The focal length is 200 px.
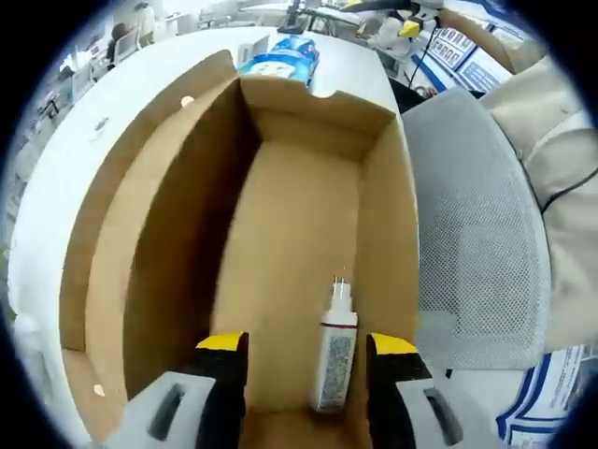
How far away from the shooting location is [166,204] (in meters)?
0.09

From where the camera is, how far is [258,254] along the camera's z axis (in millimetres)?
171

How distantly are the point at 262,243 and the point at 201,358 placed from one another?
118 millimetres

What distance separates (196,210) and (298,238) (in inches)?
3.70

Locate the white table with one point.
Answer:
(56,178)

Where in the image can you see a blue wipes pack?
(278, 62)

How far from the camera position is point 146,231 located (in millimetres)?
78

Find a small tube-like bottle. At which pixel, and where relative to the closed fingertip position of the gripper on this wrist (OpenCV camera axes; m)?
(333, 351), offset (0.022, 0.031, 0.010)

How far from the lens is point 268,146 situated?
8.07 inches

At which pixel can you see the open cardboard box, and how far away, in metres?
(280, 234), 0.180 metres

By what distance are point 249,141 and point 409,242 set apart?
19.4 centimetres

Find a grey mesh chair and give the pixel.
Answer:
[476, 234]

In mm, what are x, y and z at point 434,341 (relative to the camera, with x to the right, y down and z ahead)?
(147, 113, 173)

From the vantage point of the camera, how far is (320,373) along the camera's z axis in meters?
0.13

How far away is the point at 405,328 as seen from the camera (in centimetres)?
9.8

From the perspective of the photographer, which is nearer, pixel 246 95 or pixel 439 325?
pixel 246 95

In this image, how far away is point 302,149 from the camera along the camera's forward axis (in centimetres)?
21.1

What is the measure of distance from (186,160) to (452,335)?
29.1 cm

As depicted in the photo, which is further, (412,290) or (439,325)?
(439,325)

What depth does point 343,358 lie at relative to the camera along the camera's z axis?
0.441ft

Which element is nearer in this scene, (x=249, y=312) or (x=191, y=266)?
(x=191, y=266)

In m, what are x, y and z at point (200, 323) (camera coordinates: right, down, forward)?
(-0.093, 0.068, 0.142)
